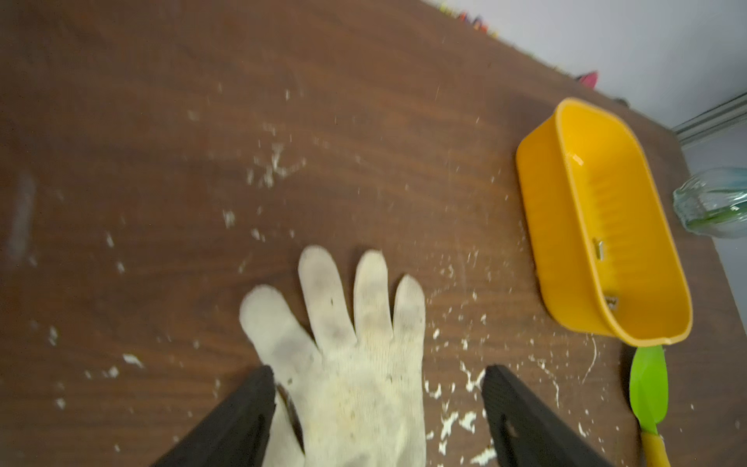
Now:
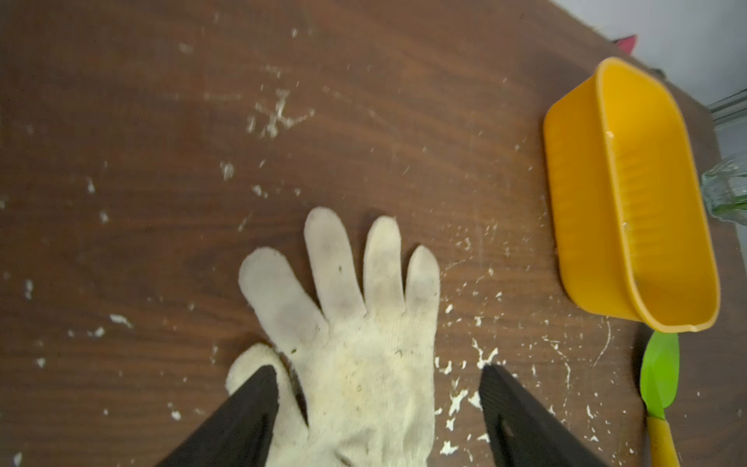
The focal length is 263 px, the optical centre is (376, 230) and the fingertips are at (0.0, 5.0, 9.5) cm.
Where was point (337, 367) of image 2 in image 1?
[331, 395]
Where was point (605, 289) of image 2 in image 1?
[581, 306]
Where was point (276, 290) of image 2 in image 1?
[273, 324]
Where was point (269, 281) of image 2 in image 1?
[266, 316]
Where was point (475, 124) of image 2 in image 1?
[452, 161]
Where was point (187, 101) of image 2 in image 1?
[194, 161]
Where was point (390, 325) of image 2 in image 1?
[380, 353]
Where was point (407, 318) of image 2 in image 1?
[396, 345]
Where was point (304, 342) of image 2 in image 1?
[299, 373]
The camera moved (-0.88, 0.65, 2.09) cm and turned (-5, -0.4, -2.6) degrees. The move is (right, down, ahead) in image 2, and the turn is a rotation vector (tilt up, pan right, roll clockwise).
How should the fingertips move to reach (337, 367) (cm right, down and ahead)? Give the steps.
Match in image 1: (331, 395)
Lens distortion: small
Corrected for the turn = (331, 395) rotated by (5, 0.4, 2.6) degrees = (328, 362)
Disparity in x = 328 - 337 = -9 px, too small to triangulate
Depth ≈ 16.8 cm
Right of the camera ≈ -2.5 cm
Down from the camera ≈ 8.2 cm
Offset = (right, down, depth) - fingertips = (-2.5, 8.2, 16.8) - (0.0, 5.0, 9.5) = (-2.5, 3.2, 7.3) cm
Is that point where the fingertips would close? no
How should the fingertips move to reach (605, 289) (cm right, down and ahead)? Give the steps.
Match in image 1: (581, 306)
Lens distortion: small
Corrected for the turn = (581, 306) rotated by (5, 0.4, 2.6) degrees = (576, 291)
Disparity in x = 576 - 605 = -29 px
Pixels from centre = 576 - 376 = 200 px
Depth = (focal length · move right - pixels from centre · move ahead) / disparity = (263 · (-0.88) - 200 · 2.09) / (-29) = (-231.44 - 418) / (-29) = -649.44 / (-29) = 22.4 cm
Right of the camera ≈ 19.7 cm
Down from the camera ≈ 4.7 cm
Offset = (right, down, depth) - fingertips = (19.7, 4.7, 22.4) - (0.0, 5.0, 9.5) = (19.7, -0.3, 12.9) cm
Is that point where the fingertips would close? no
